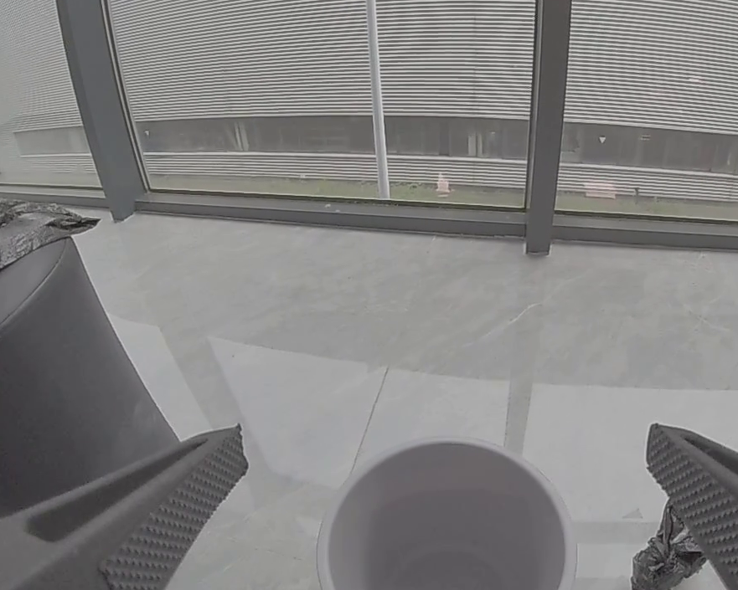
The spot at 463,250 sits 45.7 in from the camera.
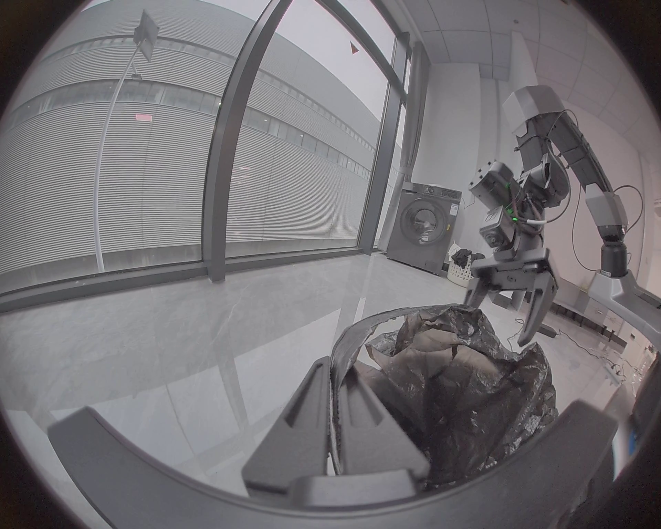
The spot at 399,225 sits 67.2 in from the camera.
